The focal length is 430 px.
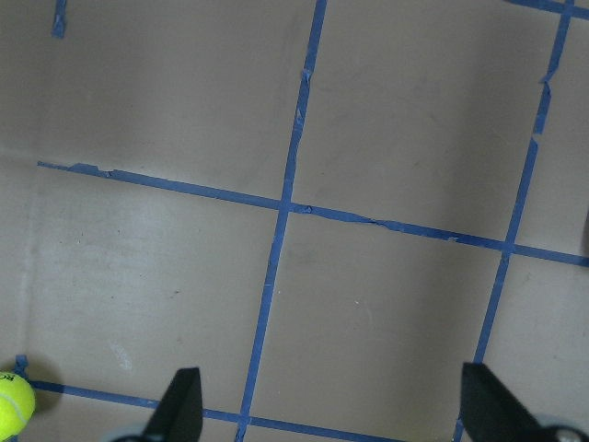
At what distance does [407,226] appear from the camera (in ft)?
1.456

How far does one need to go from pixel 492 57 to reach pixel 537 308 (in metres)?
0.267

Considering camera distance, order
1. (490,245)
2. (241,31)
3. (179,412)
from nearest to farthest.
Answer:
(179,412)
(241,31)
(490,245)

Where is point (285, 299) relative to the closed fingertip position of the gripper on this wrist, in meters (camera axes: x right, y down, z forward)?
(-0.023, 0.026, 0.293)

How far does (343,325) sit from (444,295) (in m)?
0.112

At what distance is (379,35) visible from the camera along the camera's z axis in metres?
0.415

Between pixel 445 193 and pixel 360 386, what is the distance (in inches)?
8.93

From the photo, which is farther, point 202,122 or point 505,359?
point 505,359

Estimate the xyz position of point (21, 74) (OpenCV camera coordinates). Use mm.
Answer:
(-268, -143, 415)

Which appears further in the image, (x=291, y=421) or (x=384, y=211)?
(x=291, y=421)

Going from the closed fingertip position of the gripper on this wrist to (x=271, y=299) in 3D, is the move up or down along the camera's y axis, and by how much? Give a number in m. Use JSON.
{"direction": "down", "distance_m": 0.026}

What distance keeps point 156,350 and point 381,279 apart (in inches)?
9.89

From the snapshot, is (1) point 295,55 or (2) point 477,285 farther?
(2) point 477,285

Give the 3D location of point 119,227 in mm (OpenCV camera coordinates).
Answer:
(-182, 7, 438)

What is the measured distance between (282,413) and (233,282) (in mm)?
159

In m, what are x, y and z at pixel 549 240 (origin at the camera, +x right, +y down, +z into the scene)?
(0.266, 0.021, 0.449)

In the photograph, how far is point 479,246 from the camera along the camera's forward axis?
448mm

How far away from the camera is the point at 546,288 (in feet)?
1.497

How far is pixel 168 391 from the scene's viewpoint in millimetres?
128

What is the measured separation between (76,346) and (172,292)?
12.0cm

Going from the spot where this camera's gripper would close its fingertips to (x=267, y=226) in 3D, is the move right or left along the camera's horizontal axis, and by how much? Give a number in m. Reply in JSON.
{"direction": "left", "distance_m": 0.042}

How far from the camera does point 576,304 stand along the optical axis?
1.508 feet

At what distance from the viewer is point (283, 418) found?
473 mm

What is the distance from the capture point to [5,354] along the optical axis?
1.496 ft

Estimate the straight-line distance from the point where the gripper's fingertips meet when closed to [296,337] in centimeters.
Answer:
30.7

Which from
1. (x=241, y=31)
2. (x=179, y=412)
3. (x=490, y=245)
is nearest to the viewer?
(x=179, y=412)

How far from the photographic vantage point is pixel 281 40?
0.414 meters
